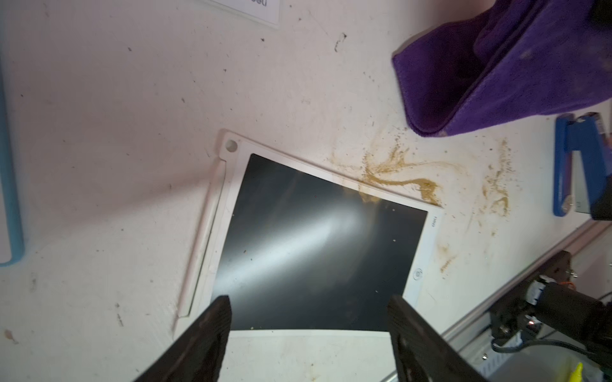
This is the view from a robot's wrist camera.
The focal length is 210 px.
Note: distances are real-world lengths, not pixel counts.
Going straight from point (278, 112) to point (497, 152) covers 29 centimetres.
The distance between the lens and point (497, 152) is 28 centimetres.
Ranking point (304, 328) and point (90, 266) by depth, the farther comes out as point (304, 328).
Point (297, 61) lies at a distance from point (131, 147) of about 13 centimetres.
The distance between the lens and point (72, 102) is 13 centimetres.
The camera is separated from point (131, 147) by 14 centimetres.
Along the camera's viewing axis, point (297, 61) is 17 centimetres out.
